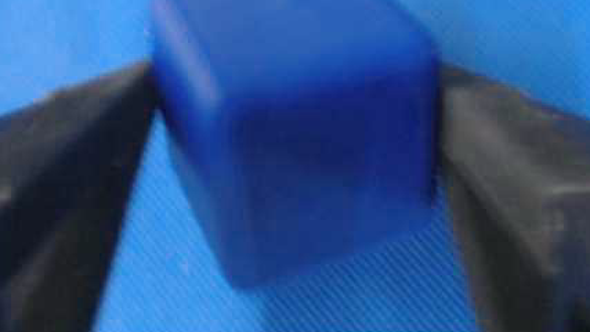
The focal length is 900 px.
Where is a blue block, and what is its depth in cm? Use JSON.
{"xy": [300, 80], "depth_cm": 11.9}
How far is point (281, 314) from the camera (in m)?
0.185
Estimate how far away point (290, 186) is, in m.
0.127
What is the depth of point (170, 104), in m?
0.141
